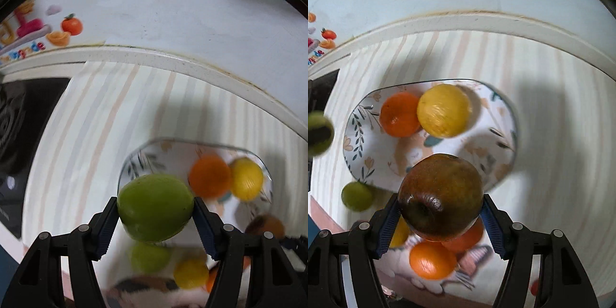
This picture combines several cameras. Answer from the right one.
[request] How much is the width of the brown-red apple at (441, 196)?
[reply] 2.2 inches.
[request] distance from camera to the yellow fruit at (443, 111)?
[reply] 5.6 inches.
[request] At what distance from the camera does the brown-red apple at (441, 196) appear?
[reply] 3.3 inches.
